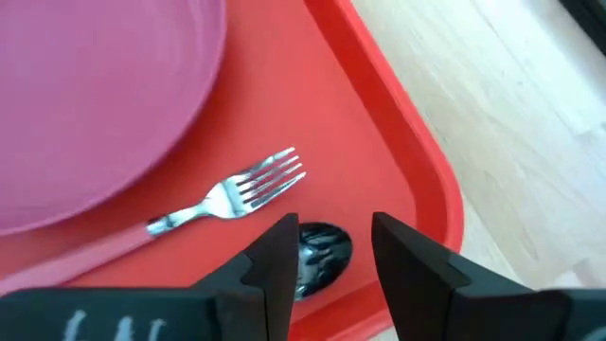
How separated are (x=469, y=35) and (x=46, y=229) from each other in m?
0.325

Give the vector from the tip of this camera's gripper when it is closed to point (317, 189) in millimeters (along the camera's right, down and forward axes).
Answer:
(-2, -6, 94)

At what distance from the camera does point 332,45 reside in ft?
0.739

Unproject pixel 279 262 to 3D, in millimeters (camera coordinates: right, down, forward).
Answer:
(-6, 21, 71)

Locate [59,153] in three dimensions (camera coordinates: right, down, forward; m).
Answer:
(-0.158, -0.011, 0.194)

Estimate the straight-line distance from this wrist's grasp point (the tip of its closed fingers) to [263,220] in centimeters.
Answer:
9.6

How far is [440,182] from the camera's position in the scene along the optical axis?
0.597 feet

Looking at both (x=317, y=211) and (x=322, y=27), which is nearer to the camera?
(x=317, y=211)

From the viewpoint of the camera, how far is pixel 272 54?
225mm

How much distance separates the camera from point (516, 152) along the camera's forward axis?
210mm

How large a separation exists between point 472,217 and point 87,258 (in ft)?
0.800

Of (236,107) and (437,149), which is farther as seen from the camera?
(236,107)

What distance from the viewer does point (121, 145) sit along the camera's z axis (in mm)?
197

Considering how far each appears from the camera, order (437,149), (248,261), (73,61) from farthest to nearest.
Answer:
(73,61)
(437,149)
(248,261)

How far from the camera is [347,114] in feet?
0.708

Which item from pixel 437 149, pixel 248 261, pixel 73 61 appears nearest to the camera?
pixel 248 261

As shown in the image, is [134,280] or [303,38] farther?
[303,38]

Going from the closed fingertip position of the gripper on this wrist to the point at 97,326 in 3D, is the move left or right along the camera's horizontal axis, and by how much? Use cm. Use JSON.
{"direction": "left", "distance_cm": 3.5}

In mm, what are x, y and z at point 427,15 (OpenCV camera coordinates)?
(95, -120, 235)

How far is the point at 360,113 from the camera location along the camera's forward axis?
0.216m

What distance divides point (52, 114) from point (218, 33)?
0.407 ft

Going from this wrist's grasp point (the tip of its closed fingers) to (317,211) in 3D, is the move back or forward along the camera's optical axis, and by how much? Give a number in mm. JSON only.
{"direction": "forward", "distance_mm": 90}

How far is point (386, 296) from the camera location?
0.090m

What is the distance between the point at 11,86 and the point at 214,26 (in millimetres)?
145

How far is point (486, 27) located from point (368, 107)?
0.118 metres

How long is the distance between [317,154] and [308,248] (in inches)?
2.68

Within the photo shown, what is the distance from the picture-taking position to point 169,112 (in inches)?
7.85
